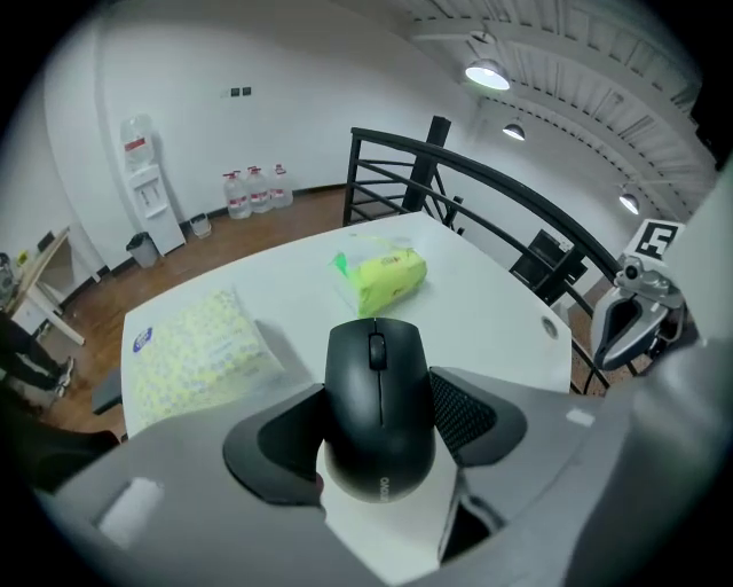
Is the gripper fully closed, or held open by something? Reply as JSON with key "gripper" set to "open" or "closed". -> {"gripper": "open"}
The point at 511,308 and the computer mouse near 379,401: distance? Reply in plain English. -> roughly 39.4 cm
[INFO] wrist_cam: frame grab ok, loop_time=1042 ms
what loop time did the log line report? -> 1042 ms
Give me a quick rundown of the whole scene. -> It's an indoor space with white walls, a brown floor and hanging ceiling lamps, seen through a wide-angle camera. A white table with a couple of plastic-wrapped packages sits in front of the gripper, next to a black railing. A water dispenser and some large water bottles stand against the far wall.
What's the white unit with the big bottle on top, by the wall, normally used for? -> It's a water dispenser, used for serving drinking water.
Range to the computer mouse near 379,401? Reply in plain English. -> It's 8.9 cm away.
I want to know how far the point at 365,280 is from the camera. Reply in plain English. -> Maybe 21.8 cm.
